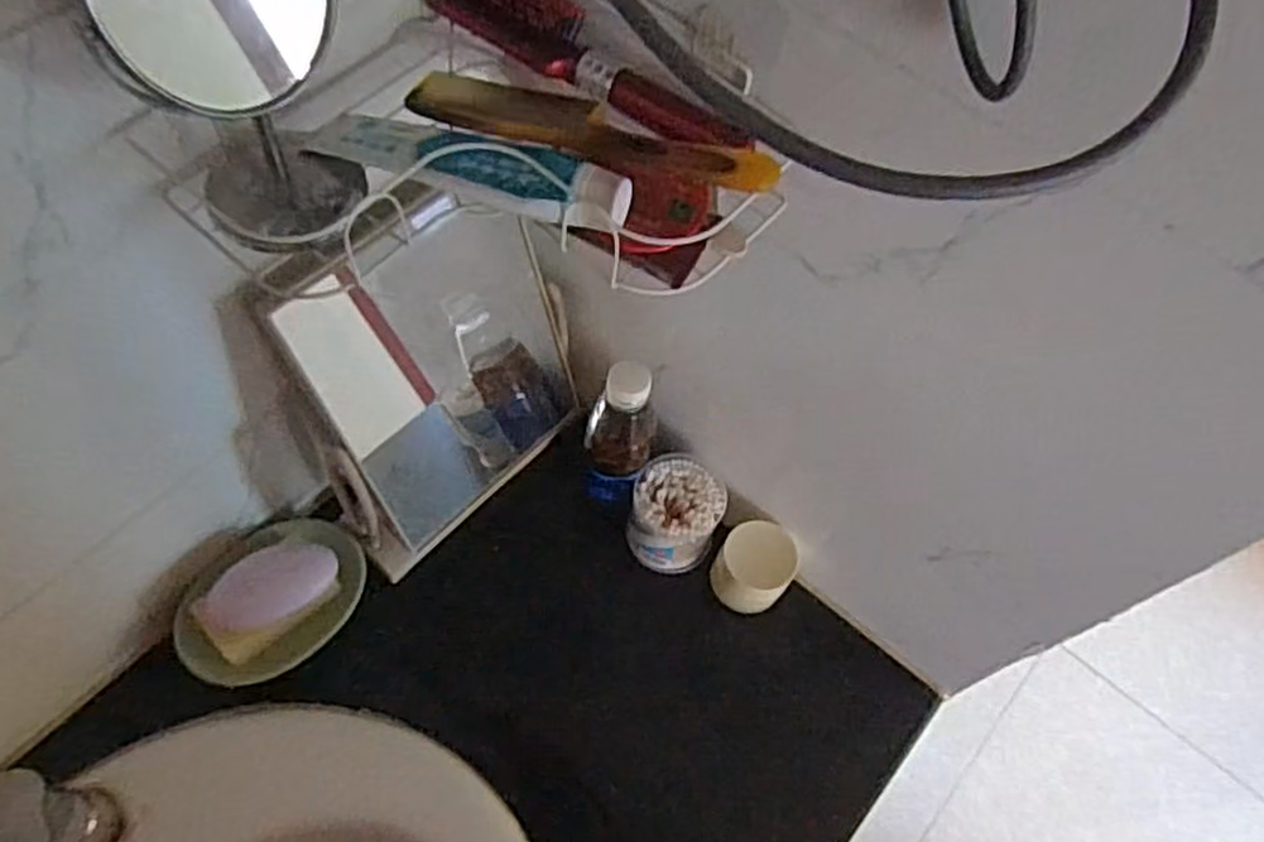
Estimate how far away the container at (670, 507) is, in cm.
70.7
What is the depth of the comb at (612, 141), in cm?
43.2
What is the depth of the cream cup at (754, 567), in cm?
69.6
